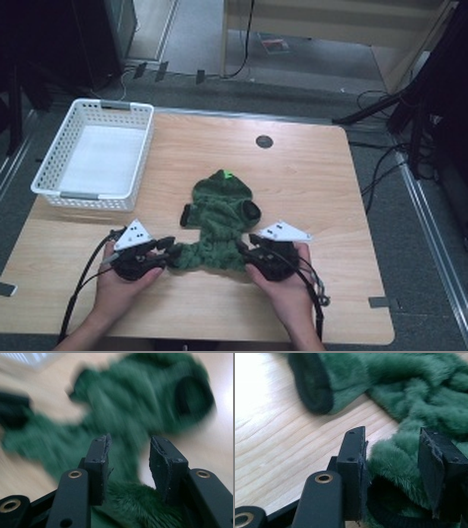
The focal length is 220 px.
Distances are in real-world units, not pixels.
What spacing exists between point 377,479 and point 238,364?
0.487ft

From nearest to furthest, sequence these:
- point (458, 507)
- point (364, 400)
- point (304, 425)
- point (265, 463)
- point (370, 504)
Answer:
point (458, 507), point (370, 504), point (265, 463), point (304, 425), point (364, 400)

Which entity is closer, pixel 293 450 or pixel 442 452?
pixel 442 452

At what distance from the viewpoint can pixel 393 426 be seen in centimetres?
16.0

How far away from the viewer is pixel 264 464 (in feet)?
0.411

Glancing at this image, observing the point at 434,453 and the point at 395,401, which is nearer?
the point at 434,453

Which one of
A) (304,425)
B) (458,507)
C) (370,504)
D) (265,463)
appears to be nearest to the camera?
(458,507)

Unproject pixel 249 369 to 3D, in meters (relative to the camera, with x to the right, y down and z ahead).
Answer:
(-0.080, -0.056, 0.176)

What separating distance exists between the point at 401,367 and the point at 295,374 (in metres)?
0.081

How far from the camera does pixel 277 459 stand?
129 millimetres

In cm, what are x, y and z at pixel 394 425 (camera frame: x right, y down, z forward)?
(3.3, -1.1, 16.0)

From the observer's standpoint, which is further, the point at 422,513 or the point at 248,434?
the point at 248,434

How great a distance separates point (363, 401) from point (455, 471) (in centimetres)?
11.3

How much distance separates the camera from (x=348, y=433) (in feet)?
0.315

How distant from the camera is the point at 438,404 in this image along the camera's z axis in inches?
6.30

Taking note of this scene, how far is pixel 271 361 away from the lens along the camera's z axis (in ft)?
0.616

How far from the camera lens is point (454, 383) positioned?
16.6 cm

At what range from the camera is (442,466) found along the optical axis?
7.3cm

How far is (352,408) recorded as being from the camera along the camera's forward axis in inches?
6.50

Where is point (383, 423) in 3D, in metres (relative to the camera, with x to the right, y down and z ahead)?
(0.024, -0.013, 0.160)

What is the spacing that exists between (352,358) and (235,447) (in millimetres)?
100

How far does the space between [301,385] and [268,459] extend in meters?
0.060
